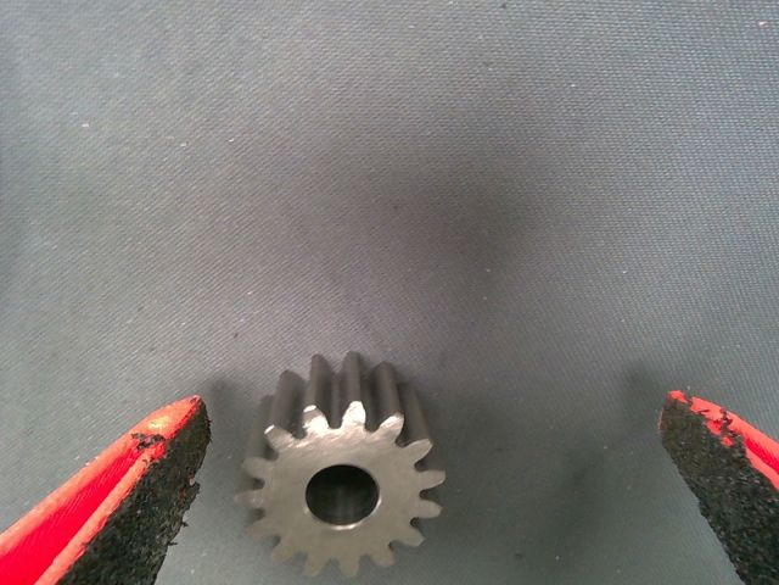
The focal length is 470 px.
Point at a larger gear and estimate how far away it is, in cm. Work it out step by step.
Location: (338, 447)
Edge pixels: (238, 501), (427, 434)
Size in the image = √((427 - 238)² + (501 - 434)²) = 201 px
Actual size ≈ 4.1 cm
Distance = focal length · actual size / size in the image = 470 · 4.1 / 201 = 9.6 cm
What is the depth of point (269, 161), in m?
0.101
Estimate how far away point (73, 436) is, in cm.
11.4
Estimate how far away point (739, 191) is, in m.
0.115
